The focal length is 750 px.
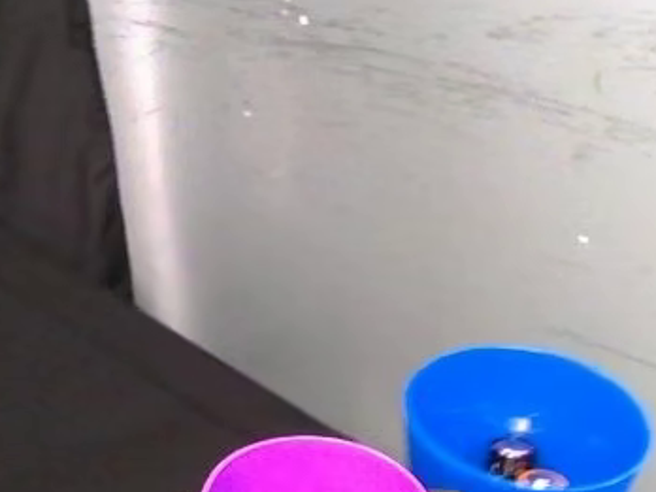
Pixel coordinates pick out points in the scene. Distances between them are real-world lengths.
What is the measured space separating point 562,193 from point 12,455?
468mm

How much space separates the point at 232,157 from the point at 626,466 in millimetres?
751

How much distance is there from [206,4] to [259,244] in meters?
0.29

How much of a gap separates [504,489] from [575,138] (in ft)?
1.60

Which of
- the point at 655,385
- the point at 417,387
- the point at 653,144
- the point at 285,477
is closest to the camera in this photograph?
the point at 285,477

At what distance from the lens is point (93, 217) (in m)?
0.94

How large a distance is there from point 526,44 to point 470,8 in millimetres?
59

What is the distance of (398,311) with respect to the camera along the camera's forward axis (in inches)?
31.46

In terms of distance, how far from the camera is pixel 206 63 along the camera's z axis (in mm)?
879

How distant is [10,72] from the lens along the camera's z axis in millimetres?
838

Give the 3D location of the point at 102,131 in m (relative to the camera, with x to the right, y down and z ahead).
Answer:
(-0.280, -0.143, 0.909)

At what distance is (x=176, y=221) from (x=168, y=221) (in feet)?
0.06

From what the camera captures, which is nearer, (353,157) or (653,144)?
(653,144)

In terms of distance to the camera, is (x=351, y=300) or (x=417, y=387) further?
(x=351, y=300)

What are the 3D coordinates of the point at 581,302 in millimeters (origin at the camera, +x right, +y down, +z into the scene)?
(216, 49, 655)

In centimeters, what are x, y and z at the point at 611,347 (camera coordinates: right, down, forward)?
(23.9, 8.7, 64.9)

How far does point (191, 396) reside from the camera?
48.3cm

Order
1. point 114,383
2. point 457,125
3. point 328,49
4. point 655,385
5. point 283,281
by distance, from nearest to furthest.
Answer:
point 114,383, point 655,385, point 457,125, point 328,49, point 283,281

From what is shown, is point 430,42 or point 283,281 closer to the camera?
point 430,42

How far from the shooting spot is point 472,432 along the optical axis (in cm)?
23.0

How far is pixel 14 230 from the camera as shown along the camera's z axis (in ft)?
2.33

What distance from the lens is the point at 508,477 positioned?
0.724 feet

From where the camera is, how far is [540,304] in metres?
0.68
